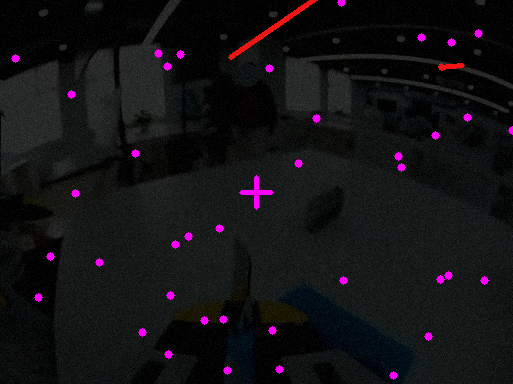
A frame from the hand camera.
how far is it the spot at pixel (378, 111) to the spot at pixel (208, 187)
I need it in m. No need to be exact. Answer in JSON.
{"result_m": 5.3}

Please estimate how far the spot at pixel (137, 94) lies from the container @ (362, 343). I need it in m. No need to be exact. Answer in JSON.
{"result_m": 4.2}

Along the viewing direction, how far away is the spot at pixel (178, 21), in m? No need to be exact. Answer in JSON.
{"result_m": 2.6}

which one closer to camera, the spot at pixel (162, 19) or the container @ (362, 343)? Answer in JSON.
{"result": "container @ (362, 343)"}

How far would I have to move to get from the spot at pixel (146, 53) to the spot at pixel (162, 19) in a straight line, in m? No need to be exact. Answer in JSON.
{"result_m": 1.1}

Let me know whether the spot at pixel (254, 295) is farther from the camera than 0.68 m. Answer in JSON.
{"result": false}

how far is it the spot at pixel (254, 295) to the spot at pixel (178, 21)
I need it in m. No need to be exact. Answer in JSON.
{"result_m": 4.0}

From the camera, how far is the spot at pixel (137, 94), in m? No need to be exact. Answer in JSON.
{"result_m": 3.2}

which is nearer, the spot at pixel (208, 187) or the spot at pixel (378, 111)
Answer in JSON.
{"result": "spot at pixel (208, 187)"}

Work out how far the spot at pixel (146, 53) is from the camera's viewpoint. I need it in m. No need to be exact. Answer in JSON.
{"result_m": 3.0}

